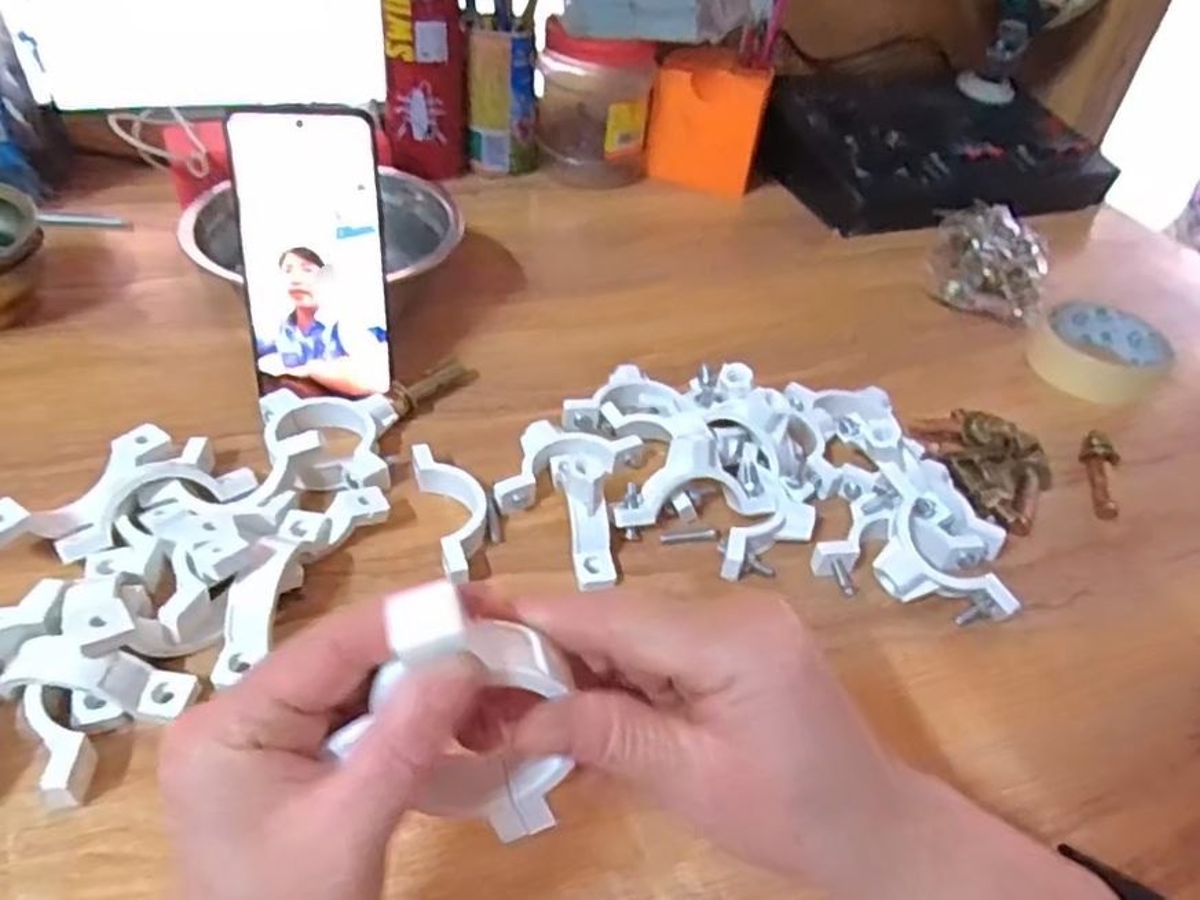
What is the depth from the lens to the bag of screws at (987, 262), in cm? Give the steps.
Edge pixels: (927, 263), (1049, 264)
True size across the line of sight ≈ 9.5 cm
Size in the image = sqrt((1049 - 927)^2 + (264 - 263)^2) = 122 px
Focal length ≈ 810 px
Distance from the camera = focal length * true size / size in the image = 810 * 9.5 / 122 = 63.1 cm
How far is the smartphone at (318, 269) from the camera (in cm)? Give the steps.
Edge pixels: (296, 105), (325, 393)
True size across the line of sight ≈ 16.1 cm
Size in the image = sqrt((325 - 296)^2 + (393 - 105)^2) = 289 px
Distance from the camera = focal length * true size / size in the image = 810 * 16.1 / 289 = 45.1 cm
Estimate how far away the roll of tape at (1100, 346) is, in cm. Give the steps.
Edge pixels: (1026, 352), (1174, 353)
True size across the line of sight ≈ 10.4 cm
Size in the image = sqrt((1174 - 1026)^2 + (353 - 352)^2) = 148 px
Distance from the camera = focal length * true size / size in the image = 810 * 10.4 / 148 = 56.9 cm
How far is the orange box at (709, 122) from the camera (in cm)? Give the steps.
Edge pixels: (721, 49), (689, 189)
True size across the line of sight ≈ 13.3 cm
Size in the image = sqrt((721 - 689)^2 + (189 - 49)^2) = 144 px
Distance from the camera = focal length * true size / size in the image = 810 * 13.3 / 144 = 74.8 cm
